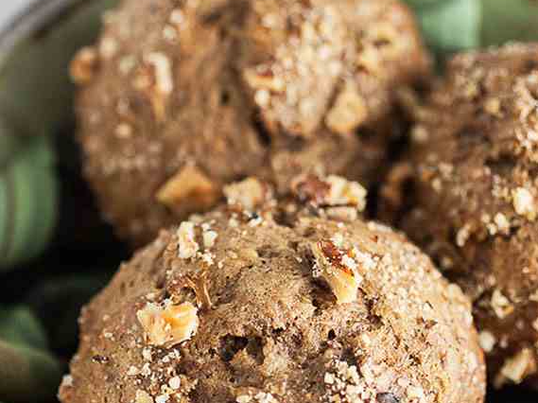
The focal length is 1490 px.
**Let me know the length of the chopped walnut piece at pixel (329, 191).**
1.4 cm

